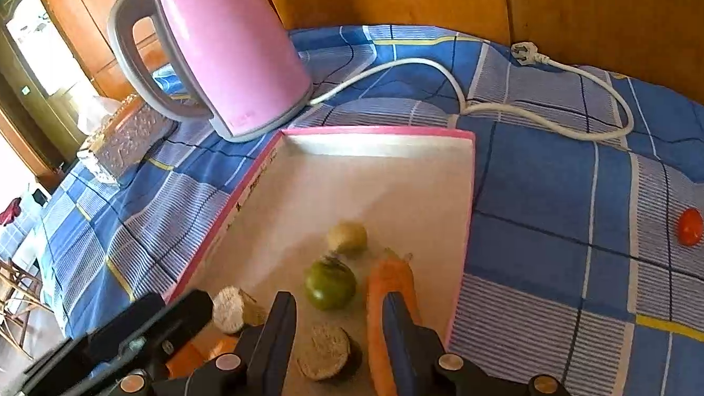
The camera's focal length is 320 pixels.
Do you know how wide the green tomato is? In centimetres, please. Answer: ~3.2 centimetres.
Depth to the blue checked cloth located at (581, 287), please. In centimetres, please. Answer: ~16.4 centimetres.
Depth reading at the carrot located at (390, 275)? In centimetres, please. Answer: ~17.9 centimetres.
